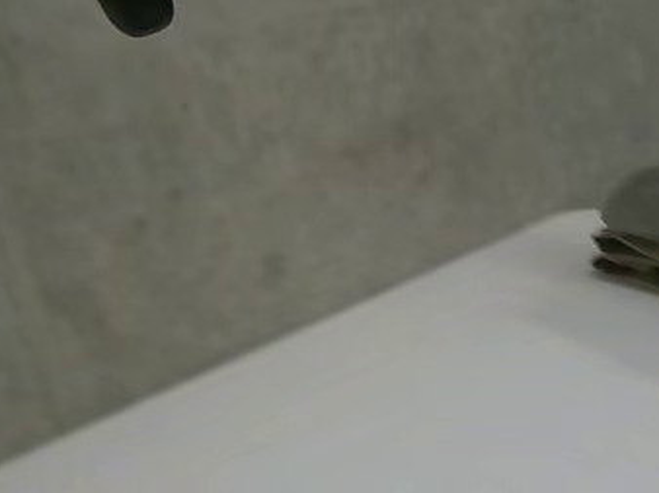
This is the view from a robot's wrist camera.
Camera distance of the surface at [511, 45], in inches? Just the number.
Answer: 35.6
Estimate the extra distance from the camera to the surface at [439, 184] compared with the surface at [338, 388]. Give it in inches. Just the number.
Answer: 9.9
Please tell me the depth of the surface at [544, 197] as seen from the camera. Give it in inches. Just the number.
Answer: 38.1
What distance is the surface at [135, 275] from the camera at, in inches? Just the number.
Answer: 27.5
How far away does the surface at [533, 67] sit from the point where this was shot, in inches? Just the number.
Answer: 36.5
